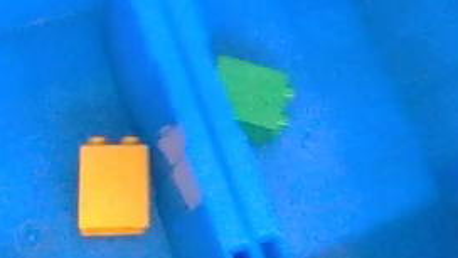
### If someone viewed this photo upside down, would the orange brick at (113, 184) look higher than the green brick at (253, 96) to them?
yes

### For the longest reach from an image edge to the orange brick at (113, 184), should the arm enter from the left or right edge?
right

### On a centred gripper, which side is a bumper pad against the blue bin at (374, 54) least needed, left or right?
left

